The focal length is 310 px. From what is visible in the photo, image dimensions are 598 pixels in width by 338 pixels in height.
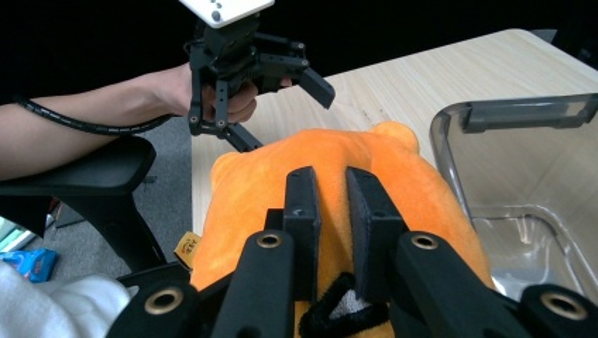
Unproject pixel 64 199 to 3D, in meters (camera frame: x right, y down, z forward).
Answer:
(-0.329, 0.041, 0.427)

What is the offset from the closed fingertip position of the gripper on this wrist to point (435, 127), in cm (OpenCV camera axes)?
(10.0, -4.2, 13.0)

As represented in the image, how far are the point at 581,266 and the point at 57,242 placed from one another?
156.0cm

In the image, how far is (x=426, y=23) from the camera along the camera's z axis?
1.153 meters

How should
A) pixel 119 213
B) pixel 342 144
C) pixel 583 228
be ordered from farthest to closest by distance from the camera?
pixel 119 213 > pixel 583 228 > pixel 342 144

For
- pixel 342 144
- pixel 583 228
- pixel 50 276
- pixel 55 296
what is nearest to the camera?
pixel 342 144

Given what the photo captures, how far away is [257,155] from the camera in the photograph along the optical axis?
0.128 metres

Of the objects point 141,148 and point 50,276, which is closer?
point 141,148

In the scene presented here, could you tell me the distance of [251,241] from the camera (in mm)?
68

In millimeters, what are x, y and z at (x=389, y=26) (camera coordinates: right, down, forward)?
(331, -521, 1101)

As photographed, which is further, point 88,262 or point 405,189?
point 88,262

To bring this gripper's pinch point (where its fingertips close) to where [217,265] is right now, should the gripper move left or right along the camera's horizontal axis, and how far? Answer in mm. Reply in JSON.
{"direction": "left", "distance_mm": 34}

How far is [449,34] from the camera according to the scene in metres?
1.228

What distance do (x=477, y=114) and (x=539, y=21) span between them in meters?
1.552

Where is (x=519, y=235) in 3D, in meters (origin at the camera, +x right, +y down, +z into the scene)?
(0.224, 0.067, 0.306)

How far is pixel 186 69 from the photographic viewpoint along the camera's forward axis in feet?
1.019

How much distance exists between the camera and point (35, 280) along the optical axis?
105.3 centimetres

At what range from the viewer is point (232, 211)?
0.339 ft

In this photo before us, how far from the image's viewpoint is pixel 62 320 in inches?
12.43

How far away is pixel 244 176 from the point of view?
115 millimetres

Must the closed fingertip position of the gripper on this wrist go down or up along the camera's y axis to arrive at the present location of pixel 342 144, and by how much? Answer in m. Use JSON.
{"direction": "up", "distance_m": 0.018}

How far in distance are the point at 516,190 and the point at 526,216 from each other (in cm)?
3.0

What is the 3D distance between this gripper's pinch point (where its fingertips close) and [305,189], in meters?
0.027

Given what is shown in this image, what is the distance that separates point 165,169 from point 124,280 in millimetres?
940

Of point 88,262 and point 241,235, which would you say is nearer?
point 241,235

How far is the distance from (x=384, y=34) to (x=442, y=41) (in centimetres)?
30.1

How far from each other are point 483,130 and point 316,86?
154 millimetres
